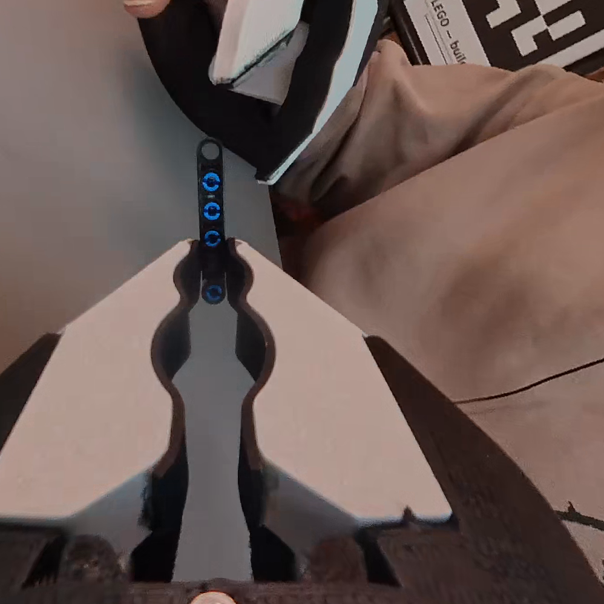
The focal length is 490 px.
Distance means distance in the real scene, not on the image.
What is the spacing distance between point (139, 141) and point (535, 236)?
225 millimetres

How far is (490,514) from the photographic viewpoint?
7.1 cm

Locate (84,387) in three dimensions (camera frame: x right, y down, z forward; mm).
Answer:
(-38, 15, 79)

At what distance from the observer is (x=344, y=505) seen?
0.223ft

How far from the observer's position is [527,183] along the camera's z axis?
323mm

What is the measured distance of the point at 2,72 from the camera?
0.506 ft

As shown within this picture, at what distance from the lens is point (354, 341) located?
0.323 ft

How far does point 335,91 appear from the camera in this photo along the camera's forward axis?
0.18 metres

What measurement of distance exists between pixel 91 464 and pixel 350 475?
3.7cm

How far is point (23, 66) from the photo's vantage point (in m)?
0.17

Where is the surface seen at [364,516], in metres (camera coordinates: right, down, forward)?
(0.007, 0.028, 0.068)

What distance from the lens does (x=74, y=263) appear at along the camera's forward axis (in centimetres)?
15.6

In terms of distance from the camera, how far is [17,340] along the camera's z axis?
126 millimetres

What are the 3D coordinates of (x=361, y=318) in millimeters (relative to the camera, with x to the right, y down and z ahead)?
(33, 10, 314)
